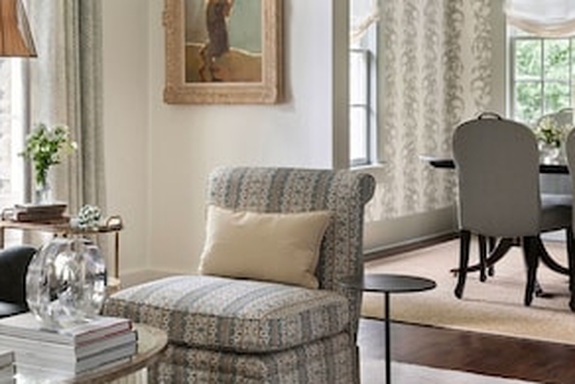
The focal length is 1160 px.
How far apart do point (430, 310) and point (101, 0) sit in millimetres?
2383

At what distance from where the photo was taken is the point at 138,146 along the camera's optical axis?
646 centimetres

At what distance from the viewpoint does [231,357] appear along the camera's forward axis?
3678 mm

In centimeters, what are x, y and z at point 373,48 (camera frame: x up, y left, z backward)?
(103, -61, -834)

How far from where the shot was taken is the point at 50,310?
3.12m

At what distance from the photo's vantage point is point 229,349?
12.1 feet

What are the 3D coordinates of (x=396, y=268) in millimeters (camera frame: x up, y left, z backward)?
(-490, -697, -7629)

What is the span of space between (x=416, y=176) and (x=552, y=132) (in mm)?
1673

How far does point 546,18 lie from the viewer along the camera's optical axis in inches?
357

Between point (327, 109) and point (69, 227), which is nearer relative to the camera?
point (69, 227)

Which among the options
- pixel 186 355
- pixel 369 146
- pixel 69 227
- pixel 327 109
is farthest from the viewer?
pixel 369 146

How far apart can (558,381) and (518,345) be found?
2.12 ft

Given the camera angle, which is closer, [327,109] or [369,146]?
[327,109]

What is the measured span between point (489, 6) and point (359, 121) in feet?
5.63

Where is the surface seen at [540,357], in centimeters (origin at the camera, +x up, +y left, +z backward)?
(-72, -110, -527)

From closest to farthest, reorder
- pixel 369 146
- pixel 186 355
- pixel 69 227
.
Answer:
pixel 186 355
pixel 69 227
pixel 369 146

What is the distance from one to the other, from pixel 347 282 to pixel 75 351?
4.45ft

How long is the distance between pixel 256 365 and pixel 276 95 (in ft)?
8.64

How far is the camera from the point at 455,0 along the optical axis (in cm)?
927

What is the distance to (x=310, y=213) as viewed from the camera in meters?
4.12

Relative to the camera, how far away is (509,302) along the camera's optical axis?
21.4ft

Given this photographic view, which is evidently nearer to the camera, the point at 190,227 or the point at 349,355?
the point at 349,355

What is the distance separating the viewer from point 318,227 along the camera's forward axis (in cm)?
407
